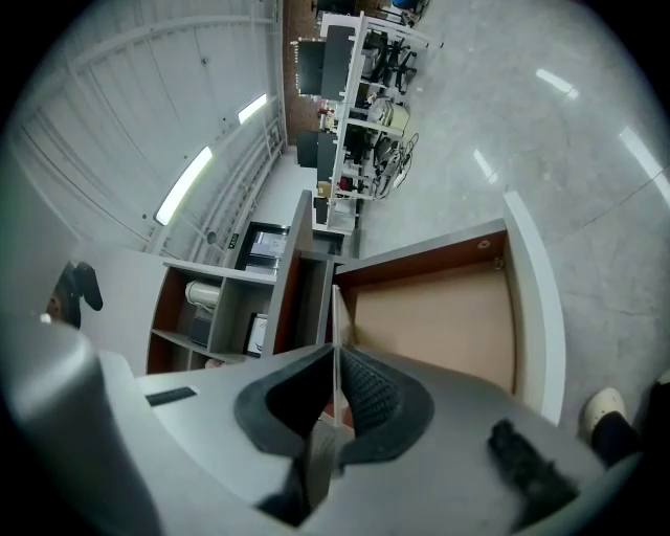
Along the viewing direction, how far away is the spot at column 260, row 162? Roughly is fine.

3.5 m

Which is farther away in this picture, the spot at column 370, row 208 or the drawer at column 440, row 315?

The spot at column 370, row 208

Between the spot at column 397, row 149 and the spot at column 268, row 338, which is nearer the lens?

The spot at column 268, row 338

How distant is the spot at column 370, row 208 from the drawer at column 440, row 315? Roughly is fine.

2.9 m

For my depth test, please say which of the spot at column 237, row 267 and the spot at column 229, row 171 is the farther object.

The spot at column 237, row 267

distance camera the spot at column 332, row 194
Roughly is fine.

2.5 m

